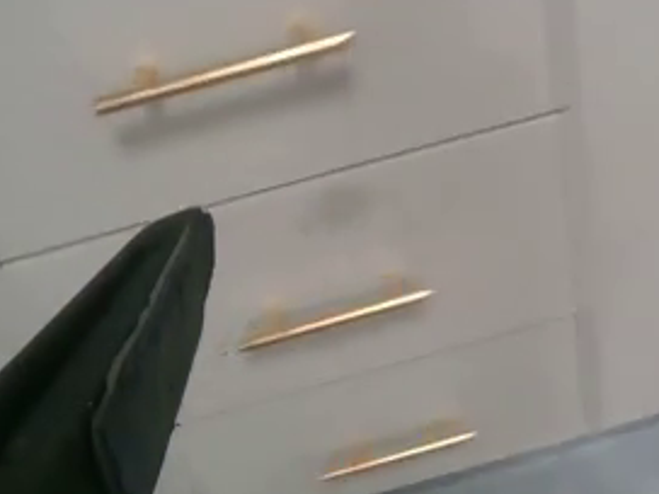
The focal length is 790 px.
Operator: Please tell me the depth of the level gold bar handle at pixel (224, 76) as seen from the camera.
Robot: The distance from the camera to the level gold bar handle at pixel (224, 76) is 18.9 in.
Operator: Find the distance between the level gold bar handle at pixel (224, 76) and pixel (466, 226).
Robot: The segment joining the level gold bar handle at pixel (224, 76) and pixel (466, 226) has a length of 9.1 in.
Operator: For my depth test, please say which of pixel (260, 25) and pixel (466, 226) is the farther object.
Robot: Out of pixel (260, 25) and pixel (466, 226), the one further from the camera is pixel (466, 226).
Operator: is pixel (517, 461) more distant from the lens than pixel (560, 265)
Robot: yes
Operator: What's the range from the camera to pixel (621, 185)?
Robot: Pixel (621, 185) is at a depth of 24.0 in.
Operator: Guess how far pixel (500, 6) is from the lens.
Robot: From the viewpoint of this photo, pixel (500, 6) is 19.2 in away.
